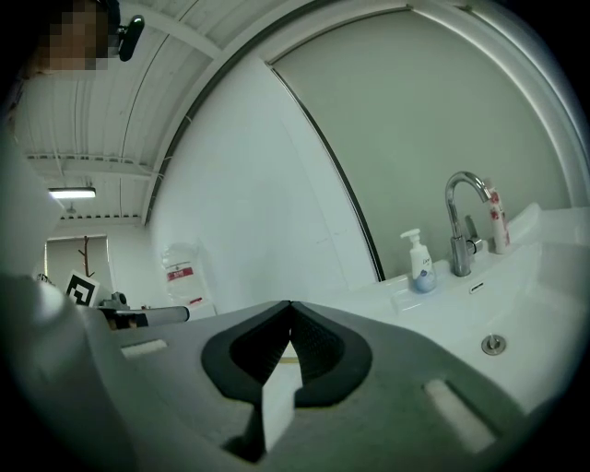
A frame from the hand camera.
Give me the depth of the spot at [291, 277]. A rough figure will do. 55 centimeters.
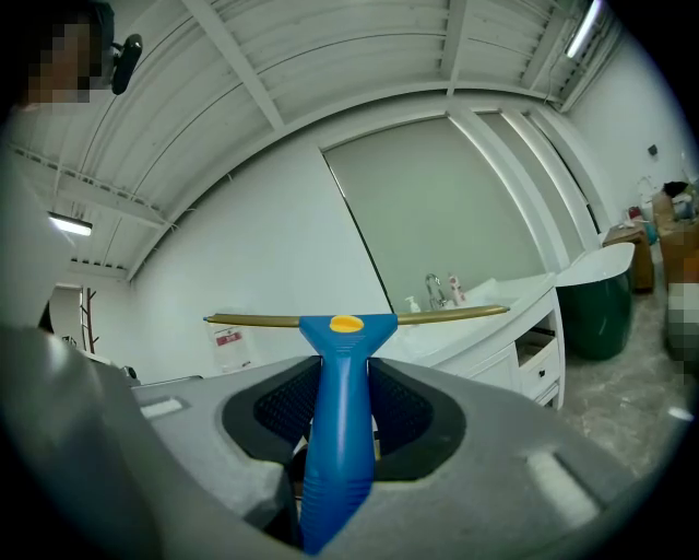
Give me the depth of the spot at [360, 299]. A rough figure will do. 106 centimeters.
